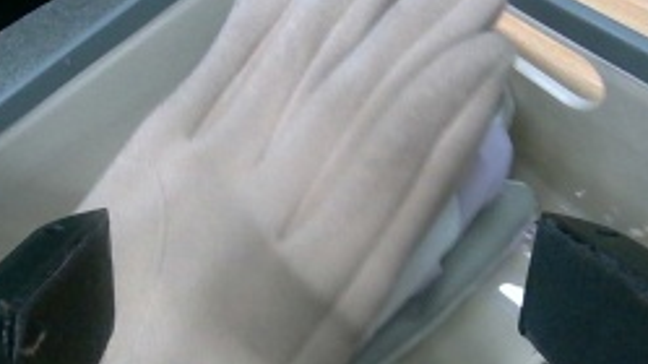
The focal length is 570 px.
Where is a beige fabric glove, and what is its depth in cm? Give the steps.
Position in the image: (277, 188)
Opposite edges: (123, 151), (374, 314)
Span in the image = √((374 - 123)² + (314 - 151)²) = 299 px
Actual span ≈ 8.0 cm
Depth = focal length · actual span / span in the image = 570 · 8.0 / 299 = 15.3 cm
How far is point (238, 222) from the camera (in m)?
0.14
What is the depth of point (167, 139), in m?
0.15
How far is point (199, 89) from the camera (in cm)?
15.6
